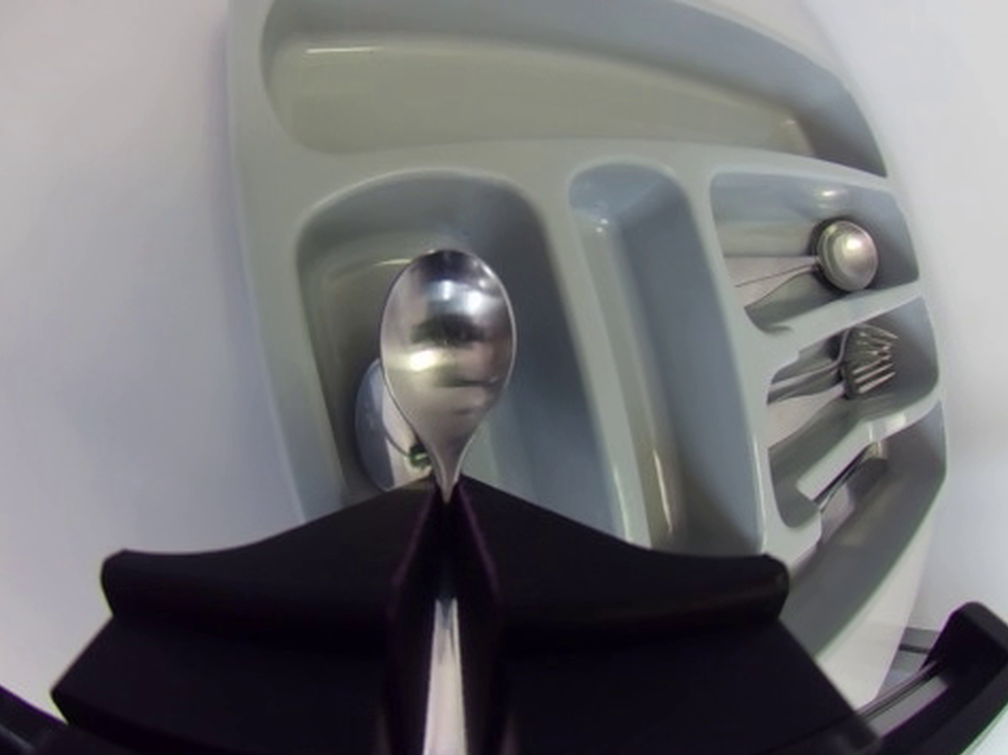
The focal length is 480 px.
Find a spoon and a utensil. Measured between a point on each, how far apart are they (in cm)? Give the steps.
Spoon: pixel (445, 337), depth ~ 9.4 cm
Utensil: pixel (394, 458), depth ~ 11.1 cm
Gap across the image ~ 3.0 cm
Depth gap = 11.1 - 9.4 = 1.7 cm
Total distance = sqrt(gap across the image**2 + depth gap**2) = sqrt(3.0**2 + 1.7**2) = 3.4 cm
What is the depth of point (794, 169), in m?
0.143
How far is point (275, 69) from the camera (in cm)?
12.8
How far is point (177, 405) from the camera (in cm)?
11.3
